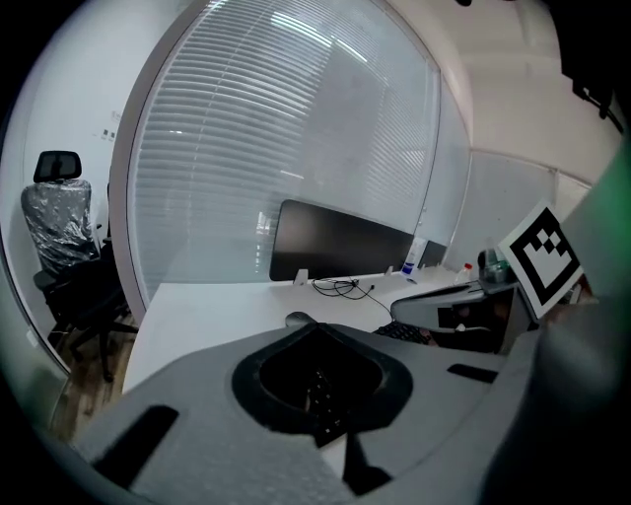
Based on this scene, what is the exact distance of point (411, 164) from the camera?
23.97 inches

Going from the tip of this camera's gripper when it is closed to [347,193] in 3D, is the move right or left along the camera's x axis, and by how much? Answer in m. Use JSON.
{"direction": "right", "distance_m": 0.102}

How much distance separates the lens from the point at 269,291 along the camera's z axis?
0.402 metres

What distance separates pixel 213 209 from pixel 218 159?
0.395 feet

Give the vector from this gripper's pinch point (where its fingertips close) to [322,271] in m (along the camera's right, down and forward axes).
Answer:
(0.018, 0.015, 0.397)

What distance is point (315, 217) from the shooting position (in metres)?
0.412

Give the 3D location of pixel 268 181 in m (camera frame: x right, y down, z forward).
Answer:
(-0.121, -0.182, 0.356)

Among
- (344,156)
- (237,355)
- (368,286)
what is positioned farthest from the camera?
(368,286)

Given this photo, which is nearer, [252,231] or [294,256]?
[252,231]

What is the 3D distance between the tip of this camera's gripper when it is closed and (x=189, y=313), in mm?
311

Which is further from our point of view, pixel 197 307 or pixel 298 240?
pixel 298 240

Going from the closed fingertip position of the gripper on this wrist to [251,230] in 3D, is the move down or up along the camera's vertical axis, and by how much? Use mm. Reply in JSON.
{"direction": "up", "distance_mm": 111}

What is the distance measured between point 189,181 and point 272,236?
0.823 ft

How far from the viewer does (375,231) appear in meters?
0.570

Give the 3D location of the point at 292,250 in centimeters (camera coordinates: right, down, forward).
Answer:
(-6.5, -0.6, 41.6)

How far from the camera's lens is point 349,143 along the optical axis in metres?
0.421

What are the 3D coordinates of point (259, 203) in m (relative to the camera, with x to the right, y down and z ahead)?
(-0.144, -0.126, 0.363)

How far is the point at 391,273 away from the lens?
80.8 centimetres

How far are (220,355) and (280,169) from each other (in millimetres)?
407

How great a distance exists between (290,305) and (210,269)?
23.5 centimetres

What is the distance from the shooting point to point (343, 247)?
1.681 feet

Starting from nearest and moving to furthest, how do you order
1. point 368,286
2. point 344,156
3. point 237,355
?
point 237,355 < point 344,156 < point 368,286

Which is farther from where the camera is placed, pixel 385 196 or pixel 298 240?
pixel 385 196

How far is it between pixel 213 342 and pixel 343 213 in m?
0.462

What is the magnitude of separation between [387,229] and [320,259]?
351 millimetres

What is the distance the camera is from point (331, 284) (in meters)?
0.526

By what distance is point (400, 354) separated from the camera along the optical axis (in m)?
0.056
